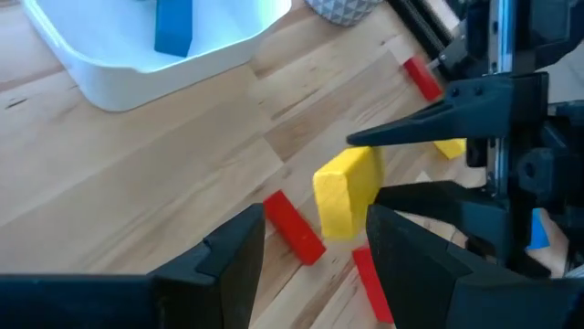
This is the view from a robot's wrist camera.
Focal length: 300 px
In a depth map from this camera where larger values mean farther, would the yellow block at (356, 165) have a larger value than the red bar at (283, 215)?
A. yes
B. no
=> B
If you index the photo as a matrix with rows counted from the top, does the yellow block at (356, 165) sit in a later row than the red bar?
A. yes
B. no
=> B
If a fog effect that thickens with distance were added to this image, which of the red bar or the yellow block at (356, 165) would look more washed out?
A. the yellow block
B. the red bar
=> B
